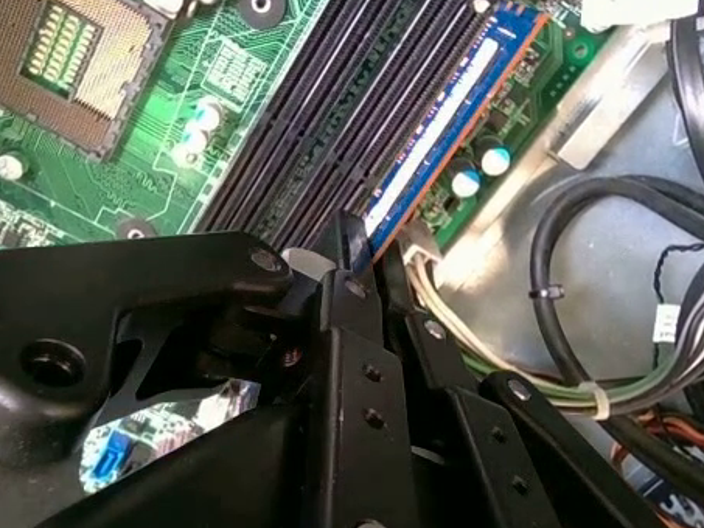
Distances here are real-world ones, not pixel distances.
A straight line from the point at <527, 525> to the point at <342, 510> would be 2.6 centimetres long.
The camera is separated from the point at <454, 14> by 15.1 centimetres.
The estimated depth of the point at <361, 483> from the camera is 7.0 centimetres.
